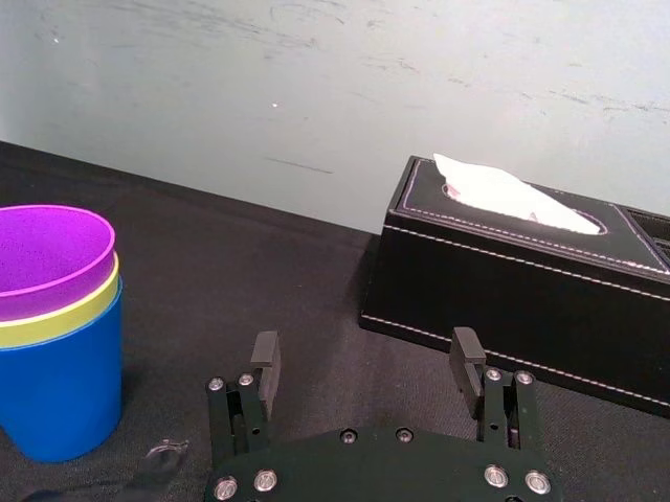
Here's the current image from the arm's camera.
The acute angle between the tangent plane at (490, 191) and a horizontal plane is 32°.
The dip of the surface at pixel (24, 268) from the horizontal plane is 79°.
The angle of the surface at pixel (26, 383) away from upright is 4°.
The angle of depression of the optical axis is 31°.
